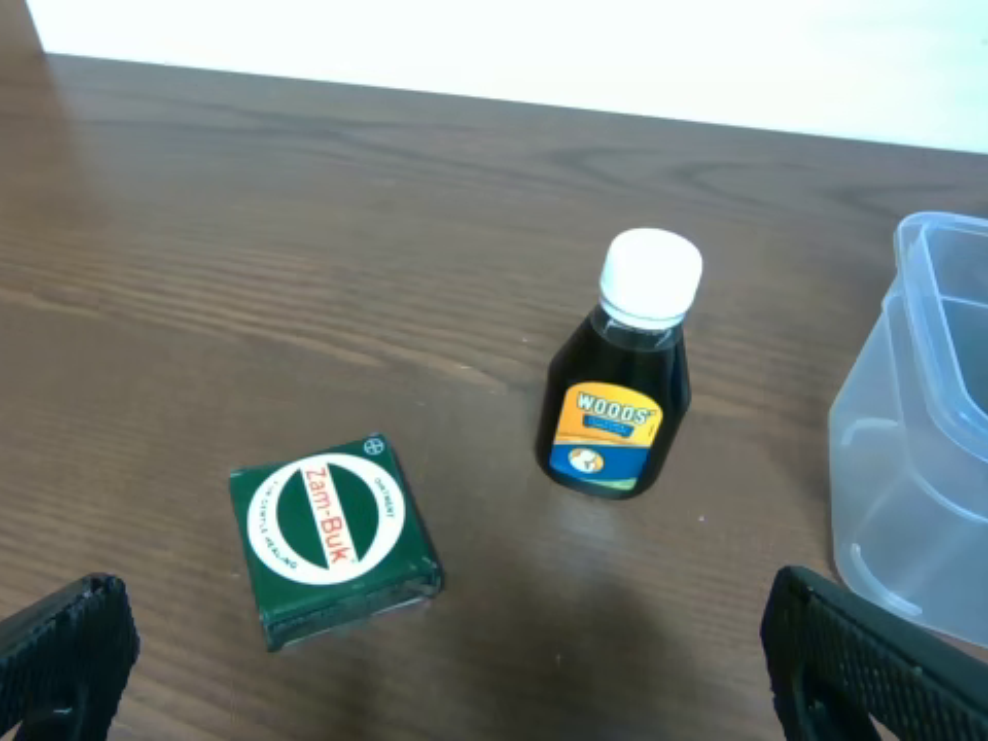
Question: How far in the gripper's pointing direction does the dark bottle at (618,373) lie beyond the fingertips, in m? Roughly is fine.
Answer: 0.14 m

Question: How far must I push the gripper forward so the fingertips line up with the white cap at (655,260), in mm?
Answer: 138 mm

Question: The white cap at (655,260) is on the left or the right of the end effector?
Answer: right

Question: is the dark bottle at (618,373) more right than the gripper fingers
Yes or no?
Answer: yes

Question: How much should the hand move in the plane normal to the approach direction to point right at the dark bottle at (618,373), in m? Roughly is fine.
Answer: 0.07 m right; 0.03 m down

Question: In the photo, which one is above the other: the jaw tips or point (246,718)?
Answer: the jaw tips

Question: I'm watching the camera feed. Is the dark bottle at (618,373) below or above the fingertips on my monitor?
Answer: above

